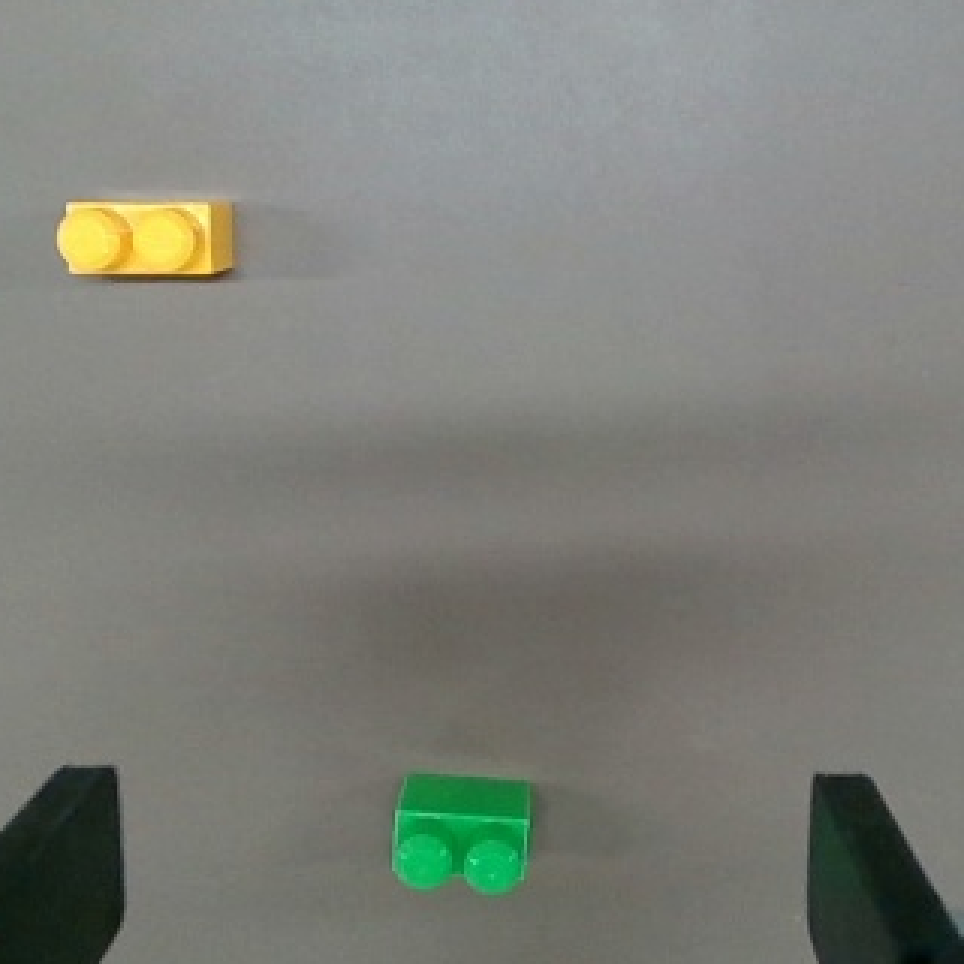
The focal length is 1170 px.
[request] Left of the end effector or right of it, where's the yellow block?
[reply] left
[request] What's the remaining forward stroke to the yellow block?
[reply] approximately 334 millimetres
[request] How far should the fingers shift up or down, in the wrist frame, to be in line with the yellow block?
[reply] up by 83 millimetres
